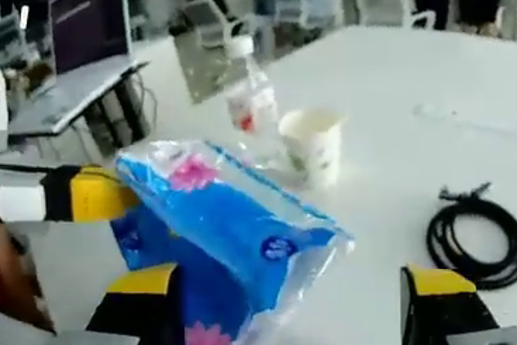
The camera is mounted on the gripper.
Prompt: What gripper opening do I need for the plastic bottle?
a. 1.3 inches b. 2.0 inches c. 0.8 inches
Response: b. 2.0 inches

Prompt: Range to the plastic bottle?
a. 13.7 inches b. 27.8 inches
Response: a. 13.7 inches

Prompt: From end to end, how long is the plastic bottle?
a. 4.6 inches b. 8.8 inches c. 2.4 inches
Response: a. 4.6 inches

Prompt: how long the paper cup is?
a. 3.4 inches b. 0.9 inches c. 1.7 inches
Response: a. 3.4 inches

Prompt: How wide do my fingers need to spread to hold the paper cup?
a. 2.4 inches b. 4.8 inches
Response: a. 2.4 inches

